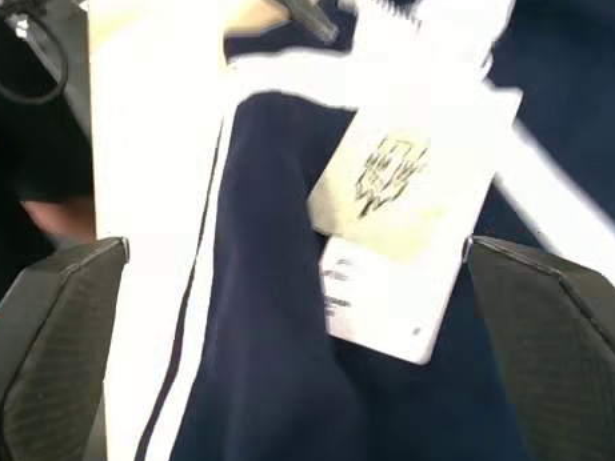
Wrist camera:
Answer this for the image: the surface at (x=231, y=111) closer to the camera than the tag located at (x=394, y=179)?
no
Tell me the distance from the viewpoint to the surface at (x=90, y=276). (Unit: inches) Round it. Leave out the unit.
3
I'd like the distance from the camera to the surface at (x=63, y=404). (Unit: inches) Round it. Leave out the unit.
3
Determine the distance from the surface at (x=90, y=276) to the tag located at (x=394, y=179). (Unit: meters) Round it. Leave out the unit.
0.15
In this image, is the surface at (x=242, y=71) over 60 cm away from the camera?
no
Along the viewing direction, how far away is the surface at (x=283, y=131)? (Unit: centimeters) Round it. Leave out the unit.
24
